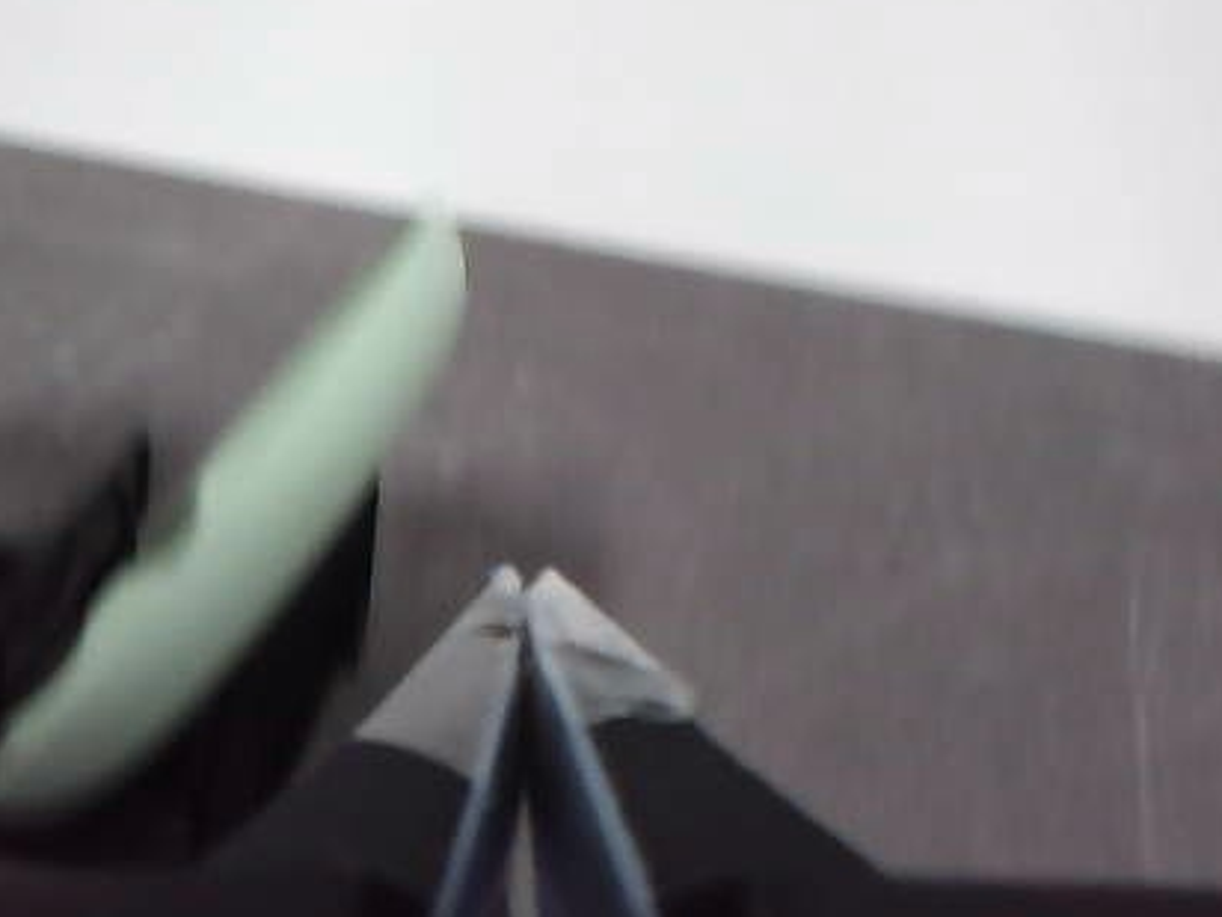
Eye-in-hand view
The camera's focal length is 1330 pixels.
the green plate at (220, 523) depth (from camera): 0.266 m
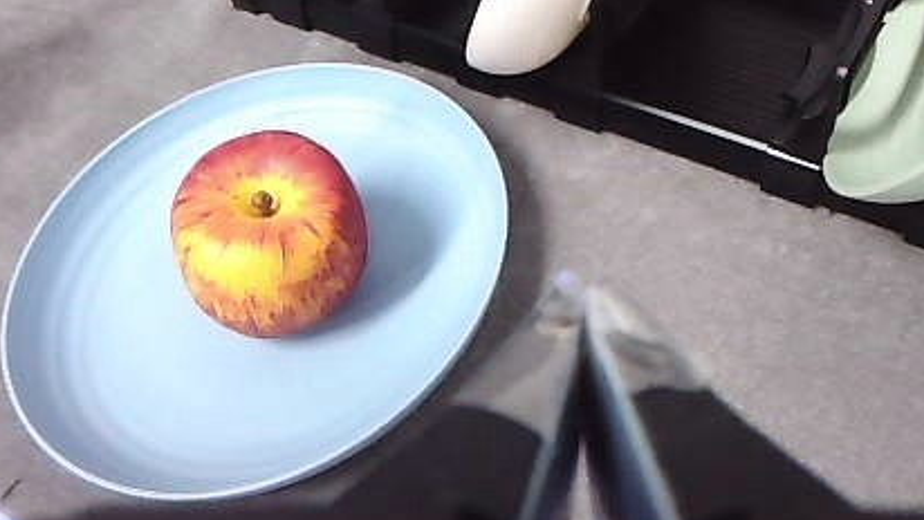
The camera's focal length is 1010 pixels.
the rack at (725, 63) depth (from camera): 0.462 m
